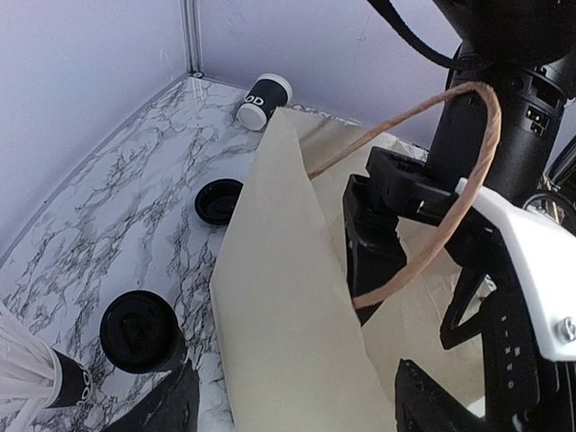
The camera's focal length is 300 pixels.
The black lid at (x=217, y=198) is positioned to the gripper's left.
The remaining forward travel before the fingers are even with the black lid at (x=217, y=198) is 0.41 metres.
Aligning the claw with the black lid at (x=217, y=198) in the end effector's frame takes 0.13 metres to the left and 0.08 metres down.
